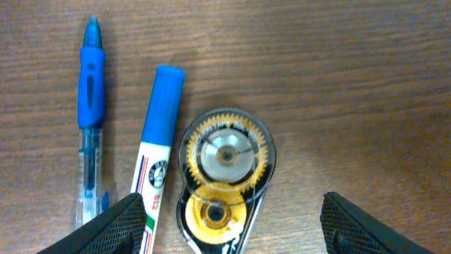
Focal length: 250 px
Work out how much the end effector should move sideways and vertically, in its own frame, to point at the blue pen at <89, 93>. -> Left by 7.1 centimetres, up by 3.0 centimetres
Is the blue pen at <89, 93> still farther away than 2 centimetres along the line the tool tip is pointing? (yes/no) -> Yes
